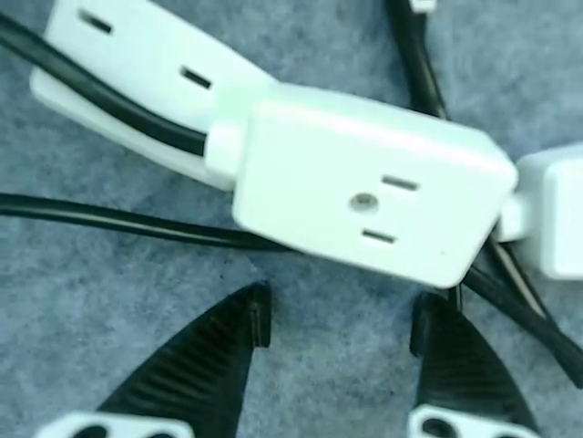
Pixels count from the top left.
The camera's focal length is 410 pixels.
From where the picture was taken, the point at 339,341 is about 13.8 cm away.
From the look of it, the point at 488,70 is 11.5 cm from the camera.
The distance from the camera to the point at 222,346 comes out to 10.0 cm.
